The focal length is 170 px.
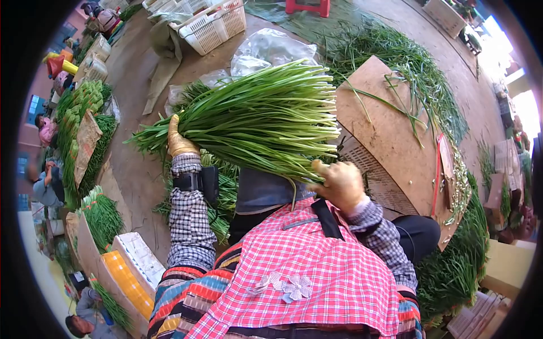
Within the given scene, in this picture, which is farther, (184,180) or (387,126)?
(387,126)

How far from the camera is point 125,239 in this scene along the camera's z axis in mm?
710

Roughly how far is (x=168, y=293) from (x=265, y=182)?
0.31 metres

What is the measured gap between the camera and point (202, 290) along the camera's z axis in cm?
15.9

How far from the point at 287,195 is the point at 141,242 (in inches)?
44.20

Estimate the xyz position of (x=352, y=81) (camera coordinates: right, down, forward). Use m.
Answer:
(0.229, -0.303, 0.457)

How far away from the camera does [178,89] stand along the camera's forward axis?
0.83m

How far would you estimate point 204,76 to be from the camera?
0.79 m

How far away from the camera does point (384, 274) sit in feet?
0.60

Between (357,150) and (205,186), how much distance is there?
49.6 cm

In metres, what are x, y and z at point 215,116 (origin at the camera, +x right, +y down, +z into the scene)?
(-0.143, -0.132, 0.346)

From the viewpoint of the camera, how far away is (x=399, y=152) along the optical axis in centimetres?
44.5

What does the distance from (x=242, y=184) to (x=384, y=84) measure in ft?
1.87

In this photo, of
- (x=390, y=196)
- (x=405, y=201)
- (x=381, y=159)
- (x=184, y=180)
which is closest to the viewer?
(x=184, y=180)

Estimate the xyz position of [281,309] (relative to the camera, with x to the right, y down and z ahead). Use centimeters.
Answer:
(0.1, 14.6, 14.9)

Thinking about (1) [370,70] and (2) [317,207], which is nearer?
(2) [317,207]

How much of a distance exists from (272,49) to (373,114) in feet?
2.62

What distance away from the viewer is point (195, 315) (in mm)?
132

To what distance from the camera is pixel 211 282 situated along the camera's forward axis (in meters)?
0.17

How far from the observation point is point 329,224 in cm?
30.9

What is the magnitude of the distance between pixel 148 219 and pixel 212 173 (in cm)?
94.9

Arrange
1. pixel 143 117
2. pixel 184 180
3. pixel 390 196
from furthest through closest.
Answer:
pixel 143 117
pixel 390 196
pixel 184 180

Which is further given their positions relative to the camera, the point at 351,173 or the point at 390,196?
the point at 390,196
